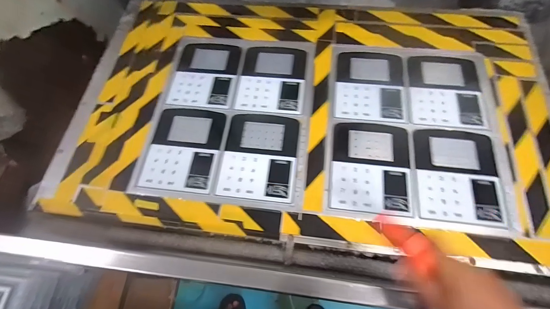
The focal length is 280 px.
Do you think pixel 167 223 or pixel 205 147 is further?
pixel 205 147

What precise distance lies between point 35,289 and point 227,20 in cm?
66.2

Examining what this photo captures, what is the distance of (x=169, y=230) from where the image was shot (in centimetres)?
50.5

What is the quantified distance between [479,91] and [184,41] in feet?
2.212

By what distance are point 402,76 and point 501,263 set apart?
0.389 metres

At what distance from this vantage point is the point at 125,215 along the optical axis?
50.7 cm

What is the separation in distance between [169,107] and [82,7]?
565 mm

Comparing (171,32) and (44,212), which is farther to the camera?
(171,32)

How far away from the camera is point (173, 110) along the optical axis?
1.998ft

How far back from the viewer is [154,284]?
3.282 feet

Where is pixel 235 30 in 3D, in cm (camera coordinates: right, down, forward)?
(-10.0, -31.0, 69.8)

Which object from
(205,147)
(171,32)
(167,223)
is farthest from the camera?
(171,32)

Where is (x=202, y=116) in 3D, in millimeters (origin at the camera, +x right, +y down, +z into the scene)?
(-156, -83, 600)

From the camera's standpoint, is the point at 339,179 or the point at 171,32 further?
the point at 171,32

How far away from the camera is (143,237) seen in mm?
497

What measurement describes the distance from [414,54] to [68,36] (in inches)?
37.75

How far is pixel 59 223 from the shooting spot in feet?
1.659

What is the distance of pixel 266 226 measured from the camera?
49.9cm

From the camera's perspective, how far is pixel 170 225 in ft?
1.652

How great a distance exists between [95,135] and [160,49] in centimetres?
25.5

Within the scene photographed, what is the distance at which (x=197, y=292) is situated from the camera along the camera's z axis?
1194 millimetres

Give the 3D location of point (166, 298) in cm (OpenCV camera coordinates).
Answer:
(-39.3, 52.5, 101.5)

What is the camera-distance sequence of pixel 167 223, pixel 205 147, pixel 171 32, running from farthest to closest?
pixel 171 32 → pixel 205 147 → pixel 167 223
